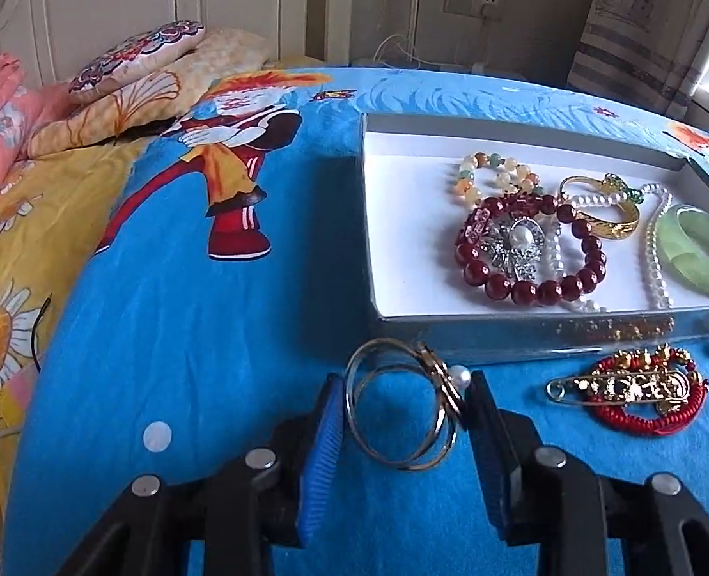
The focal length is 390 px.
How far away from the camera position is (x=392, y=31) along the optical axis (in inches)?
37.20

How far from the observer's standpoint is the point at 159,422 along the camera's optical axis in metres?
0.130

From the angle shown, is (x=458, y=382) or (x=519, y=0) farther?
(x=519, y=0)

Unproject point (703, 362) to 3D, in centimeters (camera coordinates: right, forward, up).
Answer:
(17.4, 13.9, -3.9)

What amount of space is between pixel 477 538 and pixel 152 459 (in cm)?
11.4

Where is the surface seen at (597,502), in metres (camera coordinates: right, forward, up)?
(0.045, 0.056, -0.041)

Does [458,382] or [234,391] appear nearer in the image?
[458,382]

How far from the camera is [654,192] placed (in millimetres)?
242

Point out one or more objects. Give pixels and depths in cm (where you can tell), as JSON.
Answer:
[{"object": "gold bangle", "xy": [607, 206]}, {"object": "green jade bangle", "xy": [706, 251]}, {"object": "tray", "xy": [536, 325], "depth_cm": 12.6}, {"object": "red bead bracelet", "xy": [530, 251]}]

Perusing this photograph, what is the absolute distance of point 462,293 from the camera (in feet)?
0.556

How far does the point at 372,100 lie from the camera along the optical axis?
1.115 feet

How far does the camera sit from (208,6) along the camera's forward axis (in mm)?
859

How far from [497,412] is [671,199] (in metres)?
0.273

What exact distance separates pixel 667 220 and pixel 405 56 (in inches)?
37.15

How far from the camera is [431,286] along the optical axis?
173mm

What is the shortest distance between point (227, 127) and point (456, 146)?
0.185 m

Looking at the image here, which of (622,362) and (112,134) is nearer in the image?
(622,362)

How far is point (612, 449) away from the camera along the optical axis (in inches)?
4.62
